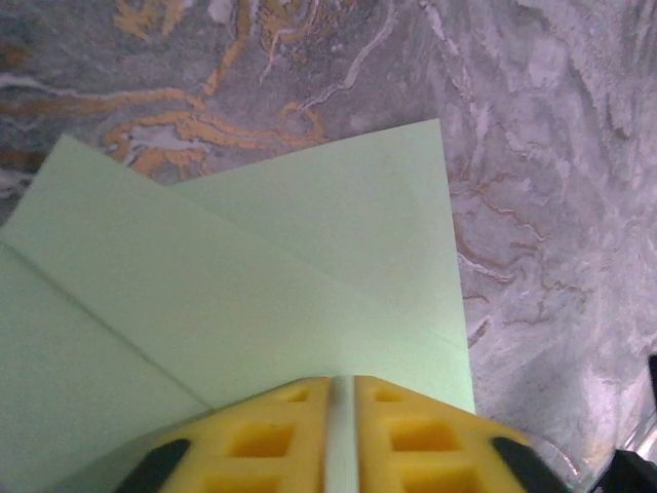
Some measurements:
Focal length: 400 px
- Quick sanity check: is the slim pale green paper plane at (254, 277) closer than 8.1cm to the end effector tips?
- Yes
